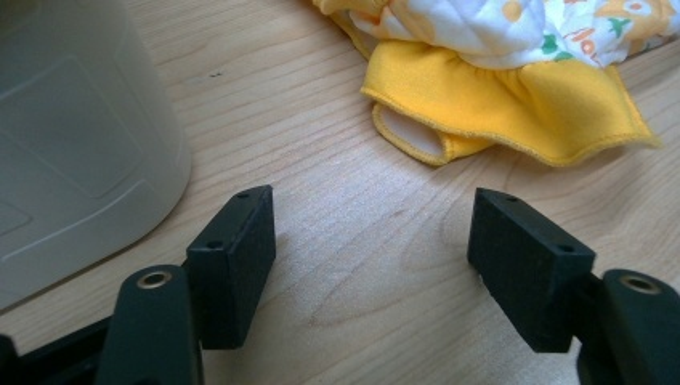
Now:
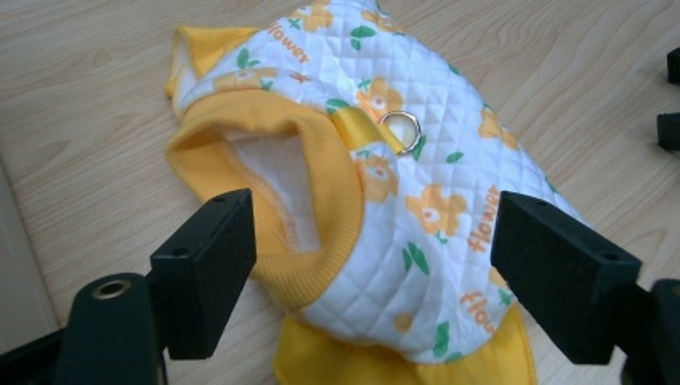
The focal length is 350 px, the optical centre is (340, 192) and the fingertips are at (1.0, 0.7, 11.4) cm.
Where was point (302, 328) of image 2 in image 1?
[396, 45]
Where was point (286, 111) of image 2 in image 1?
out of view
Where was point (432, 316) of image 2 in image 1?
[539, 19]
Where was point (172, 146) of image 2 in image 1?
out of view
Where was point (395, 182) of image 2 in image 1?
out of view
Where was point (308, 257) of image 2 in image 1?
out of view
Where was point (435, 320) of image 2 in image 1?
[542, 27]
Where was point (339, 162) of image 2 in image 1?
out of view
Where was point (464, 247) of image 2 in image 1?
[561, 6]
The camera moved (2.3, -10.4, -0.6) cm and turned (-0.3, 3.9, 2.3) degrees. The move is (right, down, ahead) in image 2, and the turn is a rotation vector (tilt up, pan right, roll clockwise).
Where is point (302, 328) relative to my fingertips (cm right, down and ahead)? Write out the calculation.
In image 1: (396, 45)
Lens distortion: small
With the camera's turn undone = (396, 45) rotated by (0.3, -3.9, -2.3) degrees = (366, 42)
Shift in y = 42 - 328 = -286 px
Pixels from centre = 42 - 192 = -150 px
Depth = (focal length * move down - pixels from centre * move ahead) / shift = (350 * (-10.4) - (-150) * (-0.6)) / (-286) = (-3640 - 90) / (-286) = -3730 / (-286) = 13.0 cm
Right of the camera = (x - centre x) * depth / focal length = (302 - 340) * 13.0 / 350 = -1.4 cm
Down from the camera = (y - centre y) * depth / focal length = (328 - 192) * 13.0 / 350 = 5.1 cm
From the fingertips = (right, down, depth) - fingertips = (-1.4, 5.1, 13.0) - (1.0, 0.7, 11.4) = (-2.4, 4.4, 1.6) cm
If I closed now, would that point be between the fingertips? no
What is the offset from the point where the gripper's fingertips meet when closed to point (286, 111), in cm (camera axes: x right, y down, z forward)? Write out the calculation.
In image 1: out of view, so can't triangulate
Depth by eye ~ 14.6 cm
Right of the camera = (x - centre x) * depth / focal length = (286 - 340) * 14.6 / 350 = -2.3 cm
Down from the camera = (y - centre y) * depth / focal length = (111 - 192) * 14.6 / 350 = -3.4 cm
From the fingertips = (right, down, depth) - fingertips = (-2.3, -3.4, 14.6) - (1.0, 0.7, 11.4) = (-3.3, -4.1, 3.2) cm
If I closed now, would that point be between the fingertips? no
